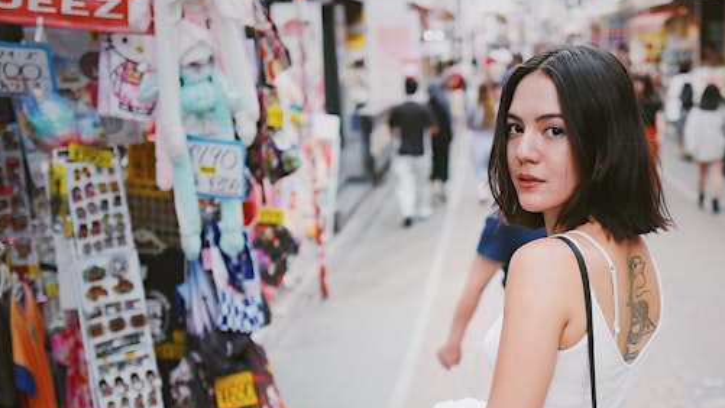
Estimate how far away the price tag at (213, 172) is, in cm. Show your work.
Opposite edges: (217, 138), (217, 199)
Actual size ≈ 25.0 cm
Size in pixels = 199 − 138 = 61 px
Focal length ≈ 960 px
Depth = focal length × actual size ÷ size in pixels = 960 × 25.0 ÷ 61 = 393.4 cm
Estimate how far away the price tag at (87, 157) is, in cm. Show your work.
Opposite edges: (66, 151), (113, 158)
Actual size ≈ 19.7 cm
Size in pixels = √((113 − 66)² + (158 − 151)²) = 48 px
Depth = focal length × actual size ÷ size in pixels = 960 × 19.7 ÷ 48 = 394.0 cm
